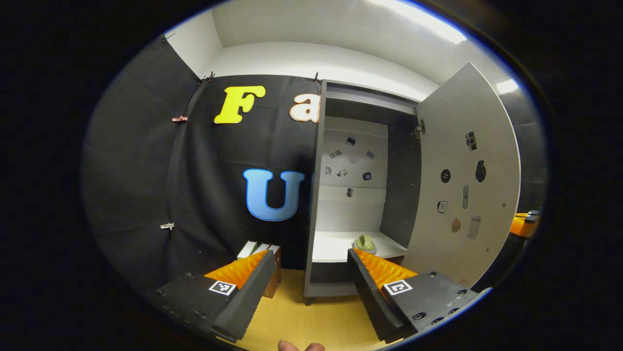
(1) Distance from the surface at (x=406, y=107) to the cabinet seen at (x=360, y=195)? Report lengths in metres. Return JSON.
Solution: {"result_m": 0.495}
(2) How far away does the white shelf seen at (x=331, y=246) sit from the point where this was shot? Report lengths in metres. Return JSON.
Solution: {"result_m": 0.507}
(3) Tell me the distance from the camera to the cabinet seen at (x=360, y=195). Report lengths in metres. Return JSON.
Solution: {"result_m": 0.709}
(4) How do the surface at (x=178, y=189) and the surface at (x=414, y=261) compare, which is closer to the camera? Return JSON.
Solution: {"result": "surface at (x=414, y=261)"}
